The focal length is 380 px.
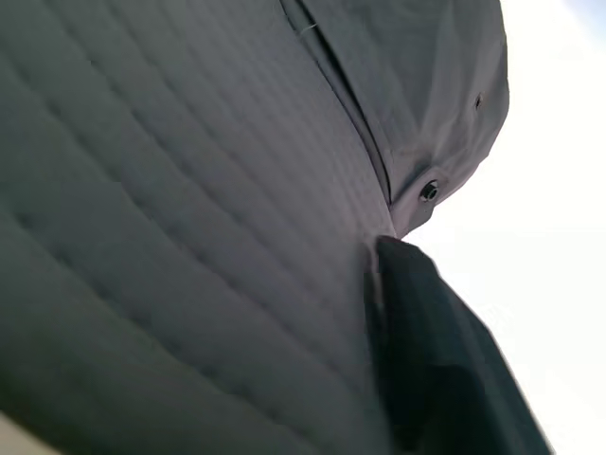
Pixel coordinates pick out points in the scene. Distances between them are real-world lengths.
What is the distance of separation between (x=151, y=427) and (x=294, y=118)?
0.230 ft

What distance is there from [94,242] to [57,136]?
0.052ft

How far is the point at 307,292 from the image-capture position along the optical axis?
0.225 ft

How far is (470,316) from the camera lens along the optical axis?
0.07 m

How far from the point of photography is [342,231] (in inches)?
3.27

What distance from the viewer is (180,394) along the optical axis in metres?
0.05

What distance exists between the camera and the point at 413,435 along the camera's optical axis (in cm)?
6.0

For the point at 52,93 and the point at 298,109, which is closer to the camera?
the point at 52,93

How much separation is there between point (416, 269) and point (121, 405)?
0.06 metres

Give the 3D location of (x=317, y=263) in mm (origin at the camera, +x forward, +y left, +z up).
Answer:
(73, -4, -7)

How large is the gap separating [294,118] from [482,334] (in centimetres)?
6.2

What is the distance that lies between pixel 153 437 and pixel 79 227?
29 mm

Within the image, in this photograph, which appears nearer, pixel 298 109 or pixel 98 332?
pixel 98 332

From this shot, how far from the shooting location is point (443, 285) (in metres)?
0.07

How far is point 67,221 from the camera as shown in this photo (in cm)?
5.0

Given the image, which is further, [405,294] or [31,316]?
[405,294]

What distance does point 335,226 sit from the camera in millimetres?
82

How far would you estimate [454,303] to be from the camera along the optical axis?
0.221ft

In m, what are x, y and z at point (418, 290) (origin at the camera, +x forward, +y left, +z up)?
(0.069, -0.022, -0.012)

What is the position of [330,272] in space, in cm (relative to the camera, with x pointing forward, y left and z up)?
(7.4, -0.6, -0.9)
